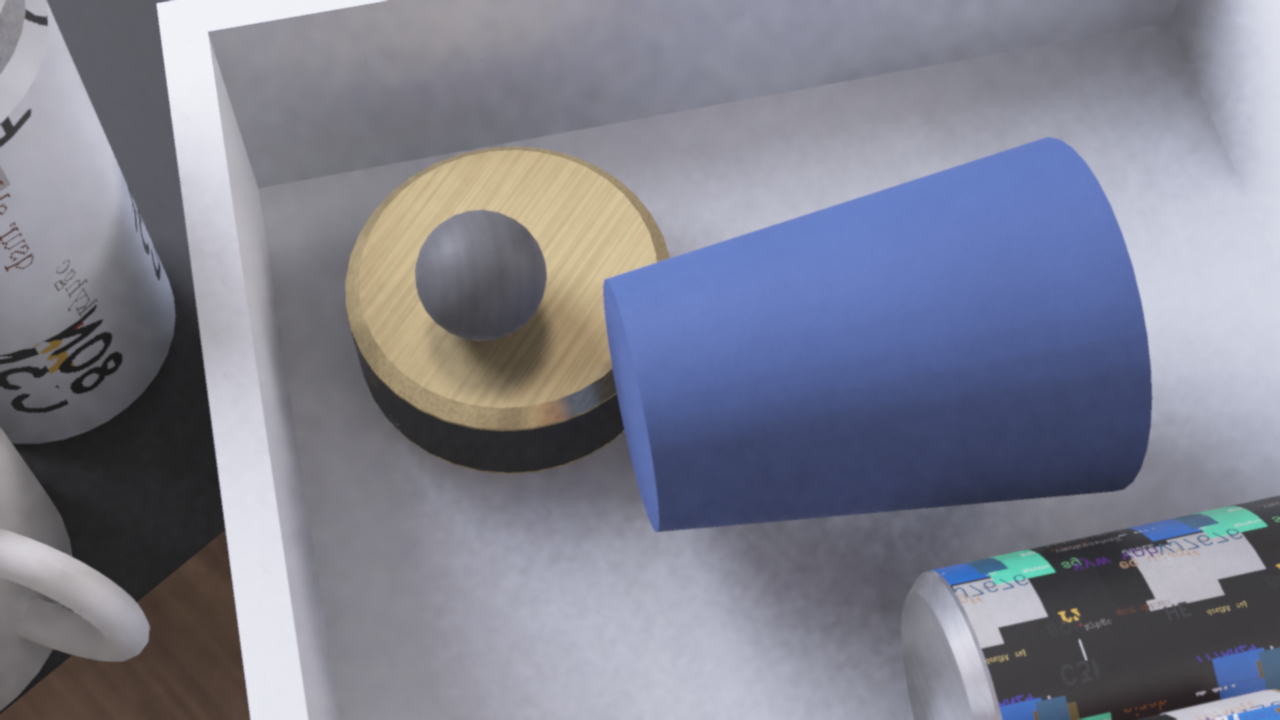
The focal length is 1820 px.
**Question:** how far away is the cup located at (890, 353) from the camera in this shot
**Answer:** About 39.7 centimetres

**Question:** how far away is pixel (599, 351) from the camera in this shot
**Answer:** About 45.9 centimetres

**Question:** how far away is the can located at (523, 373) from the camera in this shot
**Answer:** About 45.6 centimetres

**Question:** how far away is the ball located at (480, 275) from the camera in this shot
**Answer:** About 43.4 centimetres

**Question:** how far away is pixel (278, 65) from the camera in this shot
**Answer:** About 47.6 centimetres

